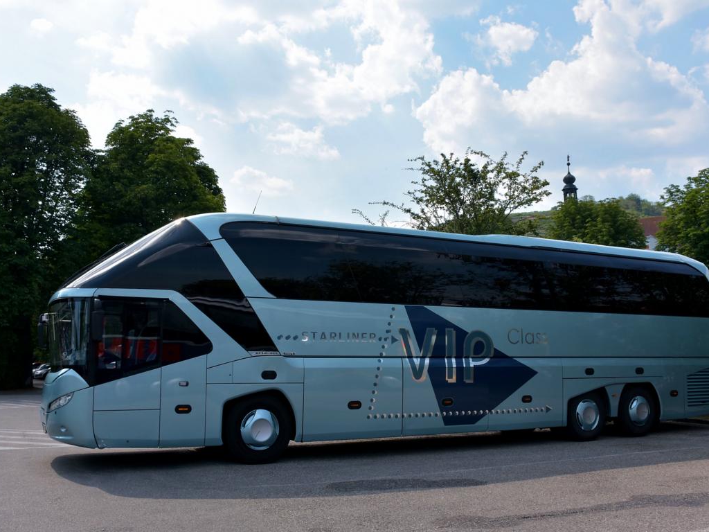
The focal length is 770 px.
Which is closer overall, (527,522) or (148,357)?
(527,522)

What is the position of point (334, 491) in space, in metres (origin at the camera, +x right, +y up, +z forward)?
(-0.23, -2.65, 9.05)

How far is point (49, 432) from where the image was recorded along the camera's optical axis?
1075 centimetres

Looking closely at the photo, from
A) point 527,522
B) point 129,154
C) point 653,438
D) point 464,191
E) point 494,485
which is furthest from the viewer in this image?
point 129,154

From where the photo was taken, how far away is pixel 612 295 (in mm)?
15433

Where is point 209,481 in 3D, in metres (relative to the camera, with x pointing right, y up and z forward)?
(-1.83, -2.73, 9.72)

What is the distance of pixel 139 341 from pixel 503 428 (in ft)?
21.7

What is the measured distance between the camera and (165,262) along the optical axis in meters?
11.0

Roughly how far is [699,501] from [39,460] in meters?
9.26

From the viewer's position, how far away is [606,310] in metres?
15.3

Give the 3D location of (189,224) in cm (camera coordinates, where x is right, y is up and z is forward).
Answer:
(-244, 61, 1134)

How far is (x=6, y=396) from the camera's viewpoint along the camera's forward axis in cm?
3604

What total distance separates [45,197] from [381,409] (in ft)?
99.8

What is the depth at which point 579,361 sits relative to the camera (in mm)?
14787

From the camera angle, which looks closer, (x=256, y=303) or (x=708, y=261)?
(x=256, y=303)

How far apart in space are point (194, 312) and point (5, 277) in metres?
28.7

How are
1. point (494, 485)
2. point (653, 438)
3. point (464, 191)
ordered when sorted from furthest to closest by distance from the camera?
point (464, 191), point (653, 438), point (494, 485)

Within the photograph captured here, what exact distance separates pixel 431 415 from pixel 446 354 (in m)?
1.07

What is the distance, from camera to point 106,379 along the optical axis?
413 inches

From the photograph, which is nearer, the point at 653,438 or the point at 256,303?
the point at 256,303

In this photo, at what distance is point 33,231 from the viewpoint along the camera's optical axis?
37411mm

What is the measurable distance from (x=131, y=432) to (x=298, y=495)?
297 centimetres

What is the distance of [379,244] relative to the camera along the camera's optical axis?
12.8m
